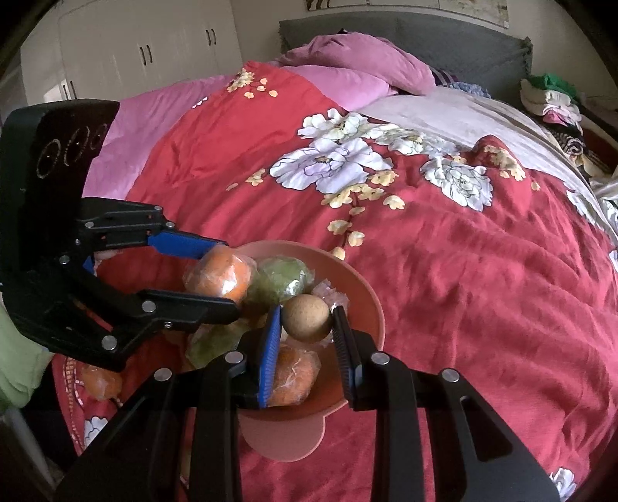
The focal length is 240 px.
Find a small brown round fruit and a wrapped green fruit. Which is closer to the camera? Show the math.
Small brown round fruit: pixel (306, 318), depth: about 11.0 cm
Wrapped green fruit: pixel (281, 278), depth: about 15.6 cm
Comparison: 11.0 < 15.6
Closer: small brown round fruit
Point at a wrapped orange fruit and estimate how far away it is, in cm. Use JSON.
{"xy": [218, 276], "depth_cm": 12.8}
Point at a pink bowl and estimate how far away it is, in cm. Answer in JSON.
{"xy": [370, 301], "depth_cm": 14.5}
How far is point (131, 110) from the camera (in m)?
0.325
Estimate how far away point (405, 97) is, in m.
0.688
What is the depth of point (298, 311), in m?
0.112
